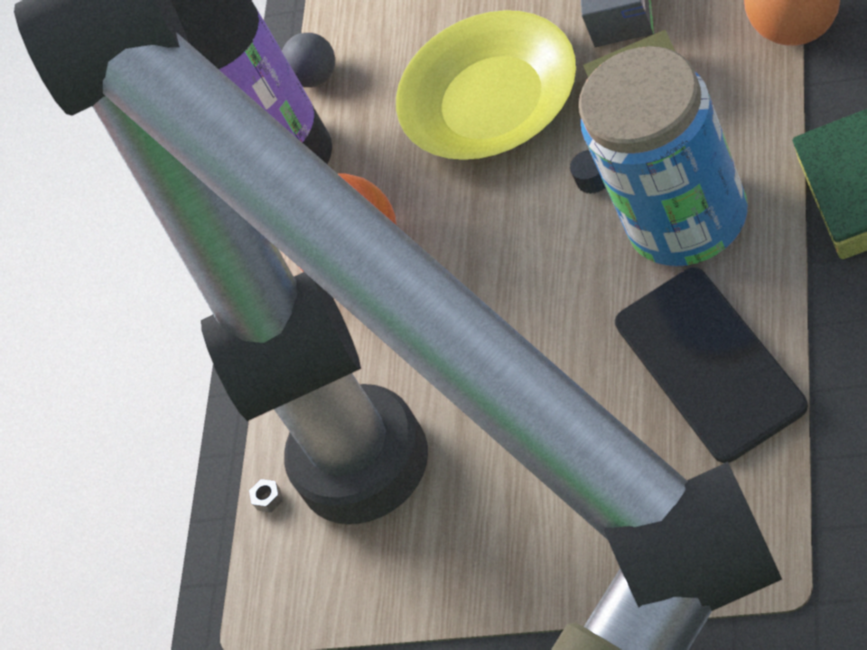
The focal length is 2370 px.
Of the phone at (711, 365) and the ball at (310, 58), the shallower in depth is the phone.
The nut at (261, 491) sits 1.65 metres from the camera.
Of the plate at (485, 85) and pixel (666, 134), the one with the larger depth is the plate at (485, 85).
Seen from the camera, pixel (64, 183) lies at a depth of 2.91 metres.
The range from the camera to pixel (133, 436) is 2.66 metres.
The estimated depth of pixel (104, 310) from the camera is 2.77 metres.
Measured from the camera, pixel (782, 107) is 1.70 metres away.
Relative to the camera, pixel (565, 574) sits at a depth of 1.54 metres.
